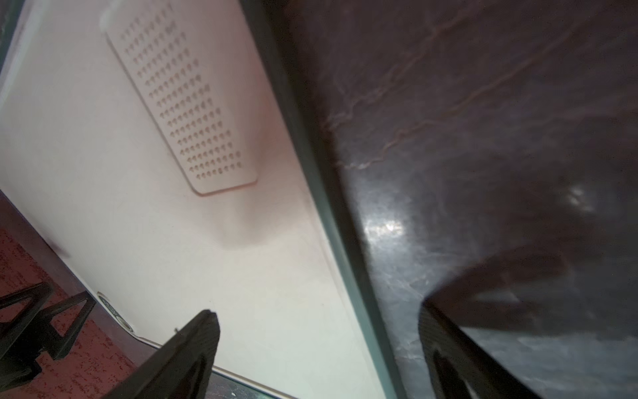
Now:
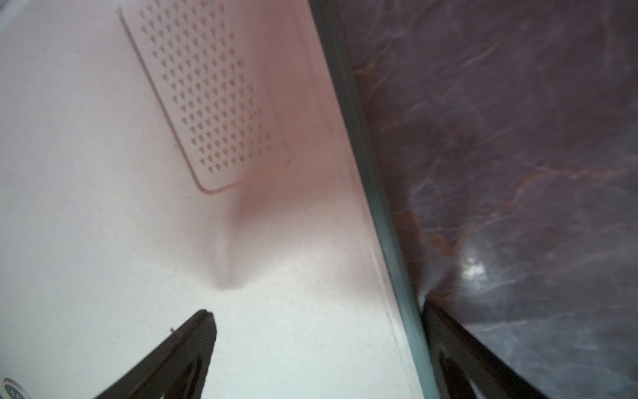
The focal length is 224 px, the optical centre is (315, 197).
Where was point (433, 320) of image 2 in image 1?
on the gripper
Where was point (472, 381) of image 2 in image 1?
on the gripper
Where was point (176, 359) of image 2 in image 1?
on the gripper
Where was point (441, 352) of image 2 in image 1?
on the gripper
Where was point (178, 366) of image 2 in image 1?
on the gripper
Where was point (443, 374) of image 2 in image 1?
on the gripper
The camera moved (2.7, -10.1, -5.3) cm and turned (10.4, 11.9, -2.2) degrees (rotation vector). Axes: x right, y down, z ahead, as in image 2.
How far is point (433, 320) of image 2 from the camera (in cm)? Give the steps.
In image 1: it moves with the camera, so can't triangulate
Depth ≈ 8.7 cm
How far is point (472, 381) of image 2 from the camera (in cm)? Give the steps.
In image 1: it moves with the camera, so can't triangulate
Depth ≈ 6.8 cm
